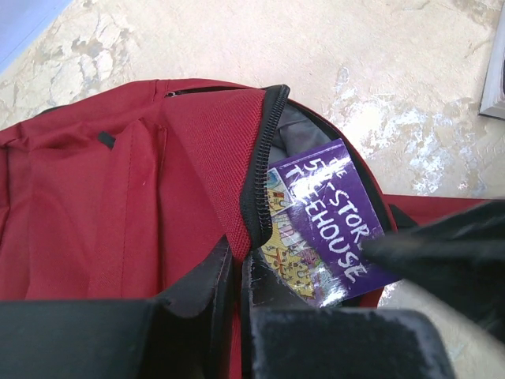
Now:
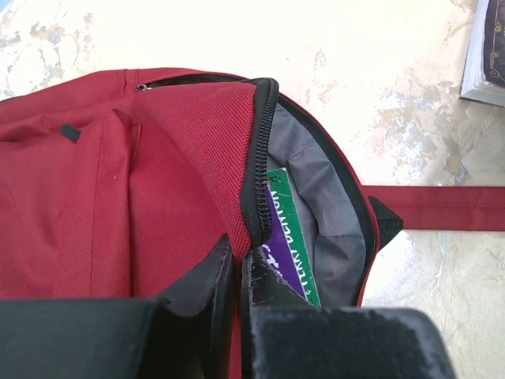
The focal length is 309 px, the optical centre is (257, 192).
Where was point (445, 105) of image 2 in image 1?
[464, 121]
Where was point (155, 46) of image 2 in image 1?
[185, 61]
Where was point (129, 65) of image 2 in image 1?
[160, 77]
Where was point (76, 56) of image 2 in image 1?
[112, 69]
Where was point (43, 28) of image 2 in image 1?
[83, 42]
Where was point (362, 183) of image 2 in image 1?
[383, 192]
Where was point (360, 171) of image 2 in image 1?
[380, 182]
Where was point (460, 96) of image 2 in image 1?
[479, 113]
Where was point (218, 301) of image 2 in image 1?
on the gripper
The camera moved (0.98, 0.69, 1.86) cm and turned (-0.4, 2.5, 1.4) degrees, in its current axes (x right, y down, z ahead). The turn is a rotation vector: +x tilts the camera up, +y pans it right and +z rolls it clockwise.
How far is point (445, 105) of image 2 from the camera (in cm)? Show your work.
Same point in image 1: (464, 121)
Lens distortion: small
Without the rotation = (464, 121) rotated by (0.4, -2.5, -1.4) degrees = (444, 116)
Disparity in y = 116 − 105 = 11 px
Pixels from centre = 116 − 192 = -76 px
Depth = (focal length × move down − pixels from centre × move ahead) ÷ disparity = (309 × 0.69 − (-76) × 1.86) ÷ 11 = (213.21 − (-141.36)) ÷ 11 = 354.57 ÷ 11 = 32.2 cm
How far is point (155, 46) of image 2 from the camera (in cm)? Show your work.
Same point in image 1: (185, 61)
Lens distortion: small
Without the rotation = (185, 61) rotated by (0.4, -2.5, -1.4) degrees = (167, 59)
Disparity in y = 59 − 46 = 13 px
Pixels from centre = 59 − 192 = -133 px
Depth = (focal length × move down − pixels from centre × move ahead) ÷ disparity = (309 × 0.69 − (-133) × 1.86) ÷ 13 = (213.21 − (-247.38)) ÷ 13 = 460.59 ÷ 13 = 35.4 cm
